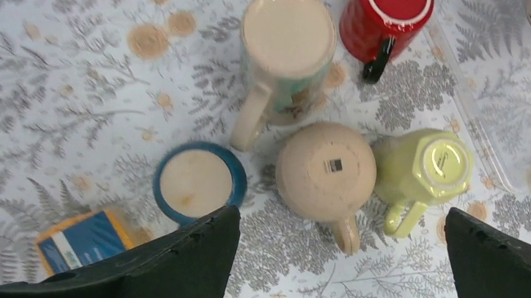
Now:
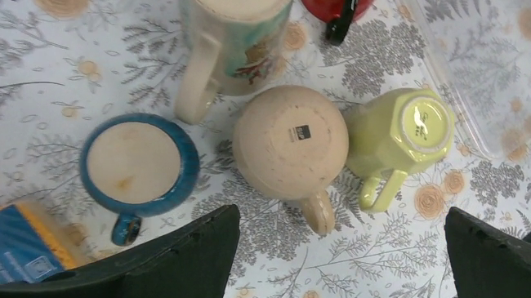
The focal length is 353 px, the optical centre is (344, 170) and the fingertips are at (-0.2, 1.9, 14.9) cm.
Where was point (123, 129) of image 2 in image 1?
[189, 155]
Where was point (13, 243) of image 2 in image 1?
[100, 241]
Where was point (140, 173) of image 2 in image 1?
[199, 192]
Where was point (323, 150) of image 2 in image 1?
[352, 181]
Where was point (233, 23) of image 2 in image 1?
[282, 77]
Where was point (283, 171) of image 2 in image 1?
[317, 198]
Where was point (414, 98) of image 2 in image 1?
[436, 140]
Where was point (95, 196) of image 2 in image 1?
[163, 208]
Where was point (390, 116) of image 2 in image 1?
[412, 155]
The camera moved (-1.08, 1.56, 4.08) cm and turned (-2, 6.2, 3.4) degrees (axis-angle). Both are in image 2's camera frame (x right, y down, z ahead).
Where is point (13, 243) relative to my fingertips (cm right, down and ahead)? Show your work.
Match in image 1: (100, 241)
Lens distortion: small
With the camera's turn undone = (100, 241) rotated by (2, -6.2, -3.4) degrees = (46, 250)
Shift in x = 46 - 13 = 33 px
Pixels from centre = 46 - 344 = -298 px
Depth = (focal length * move right - pixels from centre * move ahead) / shift = (353 * (-1.08) - (-298) * 4.08) / 33 = (-381.24 - (-1215.84)) / 33 = 834.6 / 33 = 25.3 cm
Right of the camera: about -24.1 cm
Down from the camera: about 5.4 cm
Offset = (right, down, depth) - fingertips = (-24.1, 5.4, 25.3) - (-0.2, 1.9, 14.9) = (-23.9, 3.5, 10.4) cm
Would the fingertips close on that exact spot? no
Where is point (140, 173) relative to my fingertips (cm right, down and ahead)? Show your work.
Match in image 1: (199, 192)
Lens distortion: small
With the camera's turn undone = (199, 192) rotated by (2, -6.2, -3.4) degrees = (154, 191)
Shift in y = 191 - 173 = 18 px
Pixels from centre = 191 - 170 = 21 px
Depth = (focal length * move down - pixels from centre * move ahead) / shift = (353 * 1.56 - 21 * 4.08) / 18 = (550.68 - 85.68) / 18 = 465 / 18 = 25.8 cm
Right of the camera: about -15.1 cm
Down from the camera: about 0.3 cm
Offset = (right, down, depth) - fingertips = (-15.1, 0.3, 25.8) - (-0.2, 1.9, 14.9) = (-14.9, -1.6, 10.9) cm
Would the fingertips close on that exact spot? no
